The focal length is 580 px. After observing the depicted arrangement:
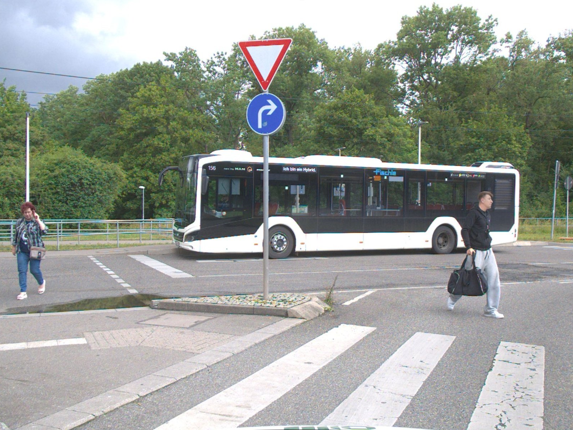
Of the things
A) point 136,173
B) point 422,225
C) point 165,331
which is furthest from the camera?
point 136,173

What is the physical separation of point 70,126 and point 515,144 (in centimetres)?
5156

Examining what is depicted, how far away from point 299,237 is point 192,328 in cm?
1019

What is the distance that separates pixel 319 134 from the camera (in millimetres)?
47509

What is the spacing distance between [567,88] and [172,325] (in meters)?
71.7

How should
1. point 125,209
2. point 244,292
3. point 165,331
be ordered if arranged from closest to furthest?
point 165,331 < point 244,292 < point 125,209

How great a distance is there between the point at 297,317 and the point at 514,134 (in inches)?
1980

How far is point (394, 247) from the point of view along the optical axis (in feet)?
61.0

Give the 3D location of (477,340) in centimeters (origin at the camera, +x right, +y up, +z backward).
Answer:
(228, -142, -684)

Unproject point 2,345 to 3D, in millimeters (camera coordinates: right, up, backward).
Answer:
(-3118, -1362, -6428)

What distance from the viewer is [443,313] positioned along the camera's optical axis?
8518 mm

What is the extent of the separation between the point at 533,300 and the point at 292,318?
4.38 metres

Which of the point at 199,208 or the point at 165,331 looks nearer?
the point at 165,331

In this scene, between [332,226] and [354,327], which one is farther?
[332,226]

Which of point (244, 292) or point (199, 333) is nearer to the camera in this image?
point (199, 333)

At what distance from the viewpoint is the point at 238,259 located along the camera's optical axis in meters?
16.8

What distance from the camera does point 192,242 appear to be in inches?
637

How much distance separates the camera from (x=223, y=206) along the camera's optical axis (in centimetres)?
1681

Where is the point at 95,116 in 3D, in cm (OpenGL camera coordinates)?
(-2437, 1203, -7441)

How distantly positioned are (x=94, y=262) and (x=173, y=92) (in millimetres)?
62902

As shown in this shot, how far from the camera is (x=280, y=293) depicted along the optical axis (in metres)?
9.29

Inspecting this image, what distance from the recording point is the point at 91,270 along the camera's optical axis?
45.4 feet

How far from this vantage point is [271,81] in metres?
8.63
